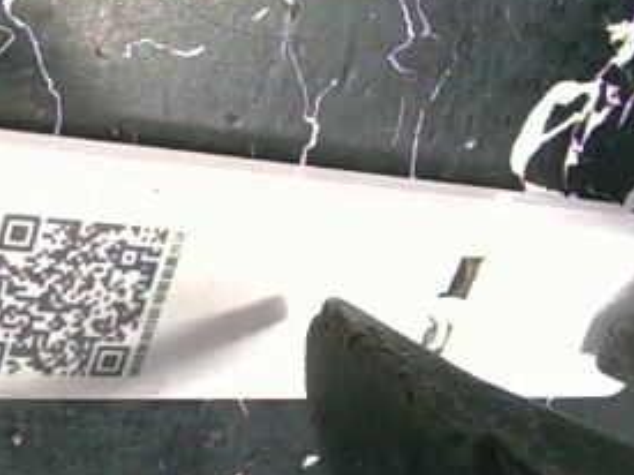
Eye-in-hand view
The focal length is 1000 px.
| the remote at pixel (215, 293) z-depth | 0.149 meters. |
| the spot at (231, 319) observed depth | 0.153 meters. |
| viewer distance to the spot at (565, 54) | 0.198 meters. |
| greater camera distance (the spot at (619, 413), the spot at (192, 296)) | The spot at (619, 413). |
